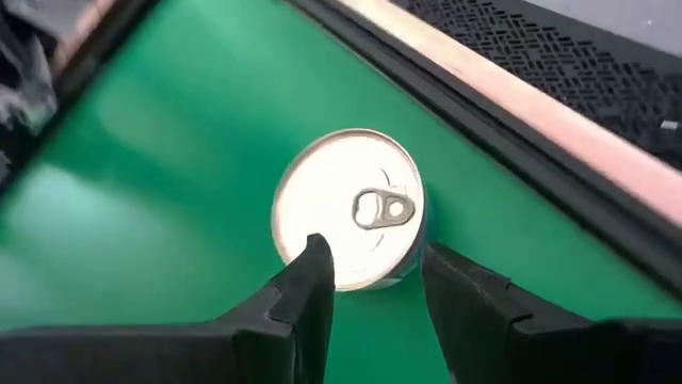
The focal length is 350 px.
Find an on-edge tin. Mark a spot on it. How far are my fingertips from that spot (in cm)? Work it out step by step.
Where the fingertips would meet: pixel (376, 254), depth ≈ 10.9 cm
On-edge tin: pixel (348, 195), depth ≈ 19.1 cm
Forward = object depth - fingertip depth = 19.1 - 10.9 = 8.2 cm
Right of the fingertips ≈ -0.7 cm
Down from the fingertips ≈ -1.8 cm
Distance = √(forward² + right² + down²) = √(8.2² + (-0.7)² + (-1.8)²) = 8.4 cm
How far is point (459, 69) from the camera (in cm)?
22.0
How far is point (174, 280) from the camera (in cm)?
29.4
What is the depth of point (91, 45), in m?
0.453
